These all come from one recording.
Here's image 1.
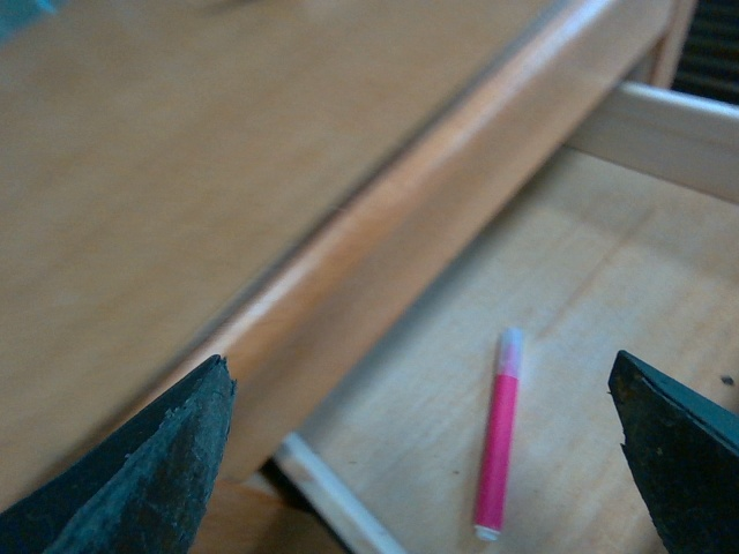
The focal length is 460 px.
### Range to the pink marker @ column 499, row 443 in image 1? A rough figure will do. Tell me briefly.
Somewhere near 28cm.

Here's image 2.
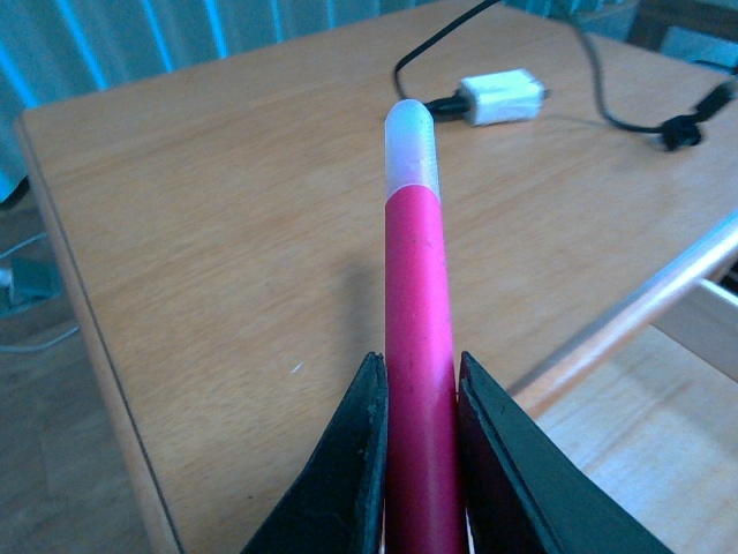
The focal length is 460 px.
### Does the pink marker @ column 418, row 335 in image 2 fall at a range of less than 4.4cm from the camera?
no

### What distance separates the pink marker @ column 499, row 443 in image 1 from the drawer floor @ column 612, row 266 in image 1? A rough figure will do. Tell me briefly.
approx 16cm

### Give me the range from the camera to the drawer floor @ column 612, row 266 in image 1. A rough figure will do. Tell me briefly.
I'd say 34cm.

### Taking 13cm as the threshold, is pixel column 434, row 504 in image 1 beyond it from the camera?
yes

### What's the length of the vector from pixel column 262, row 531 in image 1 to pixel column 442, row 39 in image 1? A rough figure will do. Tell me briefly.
Looks like 24cm.

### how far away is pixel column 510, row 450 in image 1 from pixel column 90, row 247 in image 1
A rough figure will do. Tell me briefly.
~26cm

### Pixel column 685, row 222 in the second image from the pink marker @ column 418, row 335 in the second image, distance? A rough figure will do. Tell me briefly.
22cm

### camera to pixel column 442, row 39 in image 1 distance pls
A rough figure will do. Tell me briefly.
Maybe 19cm.

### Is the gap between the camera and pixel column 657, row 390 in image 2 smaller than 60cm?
yes

